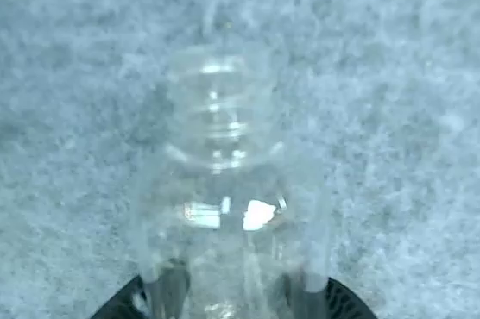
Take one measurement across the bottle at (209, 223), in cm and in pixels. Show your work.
True span: about 5.3 cm
Endpoints: (134, 223), (330, 223)
Span in pixels = 330 - 134 = 196 px
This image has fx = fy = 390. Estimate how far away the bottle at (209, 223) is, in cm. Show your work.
Depth = focal length * true span / span in pixels = 390 * 5.3 / 196 = 10.5 cm
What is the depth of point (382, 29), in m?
0.083
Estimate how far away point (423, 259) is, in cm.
11.0
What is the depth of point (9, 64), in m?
0.091
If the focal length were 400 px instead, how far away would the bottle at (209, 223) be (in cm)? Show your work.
Depth = focal length * true span / span in pixels = 400 * 5.3 / 196 = 10.8 cm
